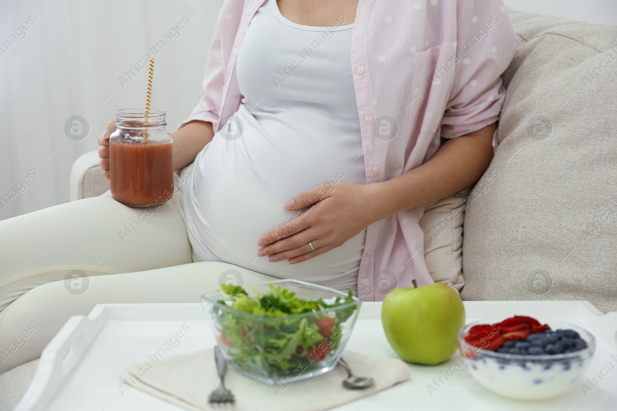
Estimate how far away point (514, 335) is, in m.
0.49
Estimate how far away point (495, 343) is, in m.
0.49
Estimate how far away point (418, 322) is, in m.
0.55
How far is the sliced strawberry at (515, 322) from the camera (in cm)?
51.7
